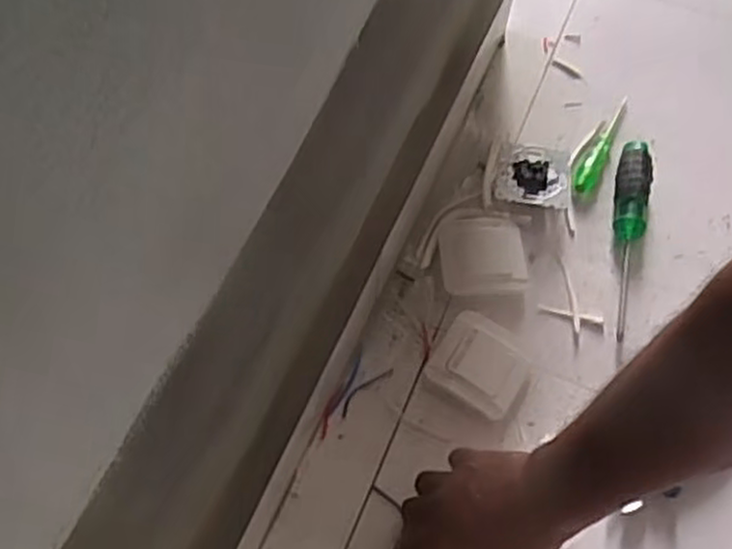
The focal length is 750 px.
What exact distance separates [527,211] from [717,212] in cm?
20.0

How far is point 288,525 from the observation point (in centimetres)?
64.4

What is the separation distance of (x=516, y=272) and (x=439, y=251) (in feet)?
0.252

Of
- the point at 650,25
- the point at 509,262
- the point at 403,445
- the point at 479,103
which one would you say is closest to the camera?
the point at 403,445

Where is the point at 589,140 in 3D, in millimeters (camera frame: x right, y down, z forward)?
(241, -145, 836)

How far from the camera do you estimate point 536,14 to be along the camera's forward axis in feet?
3.353

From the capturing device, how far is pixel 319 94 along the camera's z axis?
0.374 meters

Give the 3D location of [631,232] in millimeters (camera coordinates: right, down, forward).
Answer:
(261, -42, 769)

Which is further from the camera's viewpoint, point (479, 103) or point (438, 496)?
point (479, 103)

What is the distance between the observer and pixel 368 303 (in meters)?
0.739

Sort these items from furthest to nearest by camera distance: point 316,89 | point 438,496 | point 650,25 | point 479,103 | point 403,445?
point 650,25, point 479,103, point 403,445, point 438,496, point 316,89

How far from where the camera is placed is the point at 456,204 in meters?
0.788

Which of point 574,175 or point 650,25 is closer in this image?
point 574,175

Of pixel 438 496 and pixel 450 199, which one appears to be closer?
pixel 438 496

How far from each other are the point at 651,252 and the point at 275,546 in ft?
1.513

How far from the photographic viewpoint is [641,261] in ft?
2.533

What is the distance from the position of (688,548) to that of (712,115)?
497 millimetres

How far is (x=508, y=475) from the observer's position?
1.693 feet

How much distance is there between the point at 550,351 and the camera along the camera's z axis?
0.716 m

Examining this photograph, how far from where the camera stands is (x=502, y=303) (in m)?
0.733

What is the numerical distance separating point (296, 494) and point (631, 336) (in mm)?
345

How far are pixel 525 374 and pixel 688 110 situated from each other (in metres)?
0.408

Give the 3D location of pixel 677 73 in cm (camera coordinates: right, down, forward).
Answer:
(36.4, -23.5, 91.3)
